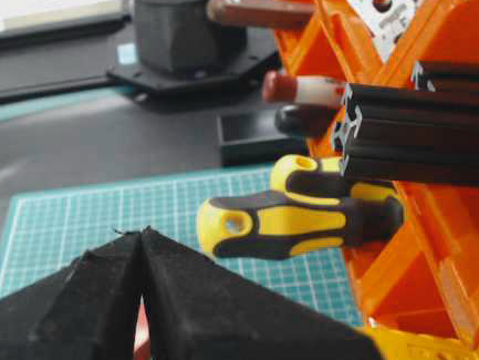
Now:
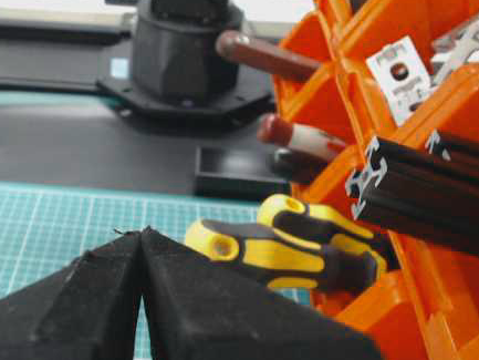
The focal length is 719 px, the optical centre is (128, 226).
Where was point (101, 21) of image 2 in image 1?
[103, 10]
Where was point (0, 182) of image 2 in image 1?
[29, 193]
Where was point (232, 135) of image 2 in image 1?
[251, 97]
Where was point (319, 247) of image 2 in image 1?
[337, 202]
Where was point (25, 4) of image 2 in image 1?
[28, 10]
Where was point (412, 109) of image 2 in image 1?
[395, 41]
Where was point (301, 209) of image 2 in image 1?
[313, 166]
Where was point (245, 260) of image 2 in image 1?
[260, 232]
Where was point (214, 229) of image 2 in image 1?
[222, 207]
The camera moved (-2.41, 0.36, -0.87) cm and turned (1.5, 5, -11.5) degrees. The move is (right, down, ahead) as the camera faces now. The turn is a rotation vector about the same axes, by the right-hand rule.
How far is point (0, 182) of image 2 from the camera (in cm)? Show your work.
Same point in image 1: (29, 193)
Lens distortion: small
Corrected for the turn = (29, 193) rotated by (-1.5, -5, 11.5) degrees = (-28, 186)
Shift in x = -28 − 0 = -28 px
Pixels from centre = -28 − 128 = -156 px
Depth = (focal length × move right − pixels from centre × move ahead) / shift = (719 × (-2.41) − (-156) × (-0.87)) / (-28) = (-1732.79 − 135.72) / (-28) = -1868.51 / (-28) = 66.7 cm
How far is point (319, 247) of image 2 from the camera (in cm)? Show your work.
Same point in image 1: (337, 202)
Lens distortion: small
Corrected for the turn = (337, 202) rotated by (-1.5, -5, 11.5) degrees = (270, 256)
Shift in x = 270 − 319 = -49 px
Pixels from centre = 270 − 128 = 142 px
Depth = (focal length × move right − pixels from centre × move ahead) / shift = (719 × (-2.41) − 142 × (-0.87)) / (-49) = (-1732.79 − (-123.54)) / (-49) = -1609.25 / (-49) = 32.8 cm
